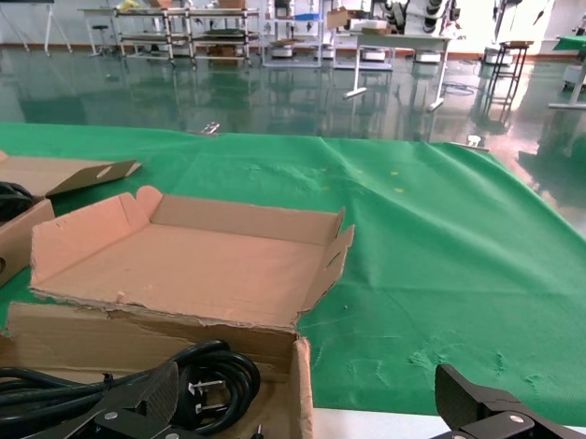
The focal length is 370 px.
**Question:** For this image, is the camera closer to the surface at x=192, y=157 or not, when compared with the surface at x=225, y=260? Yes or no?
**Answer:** no

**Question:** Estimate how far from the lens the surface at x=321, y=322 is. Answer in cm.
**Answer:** 31.8 centimeters

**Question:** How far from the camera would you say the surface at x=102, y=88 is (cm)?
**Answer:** 410.9 centimeters

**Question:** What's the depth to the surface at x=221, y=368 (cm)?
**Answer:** 24.9 centimeters

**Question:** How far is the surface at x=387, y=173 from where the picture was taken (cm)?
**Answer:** 58.5 centimeters

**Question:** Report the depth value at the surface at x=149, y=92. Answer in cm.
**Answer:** 396.4 centimeters

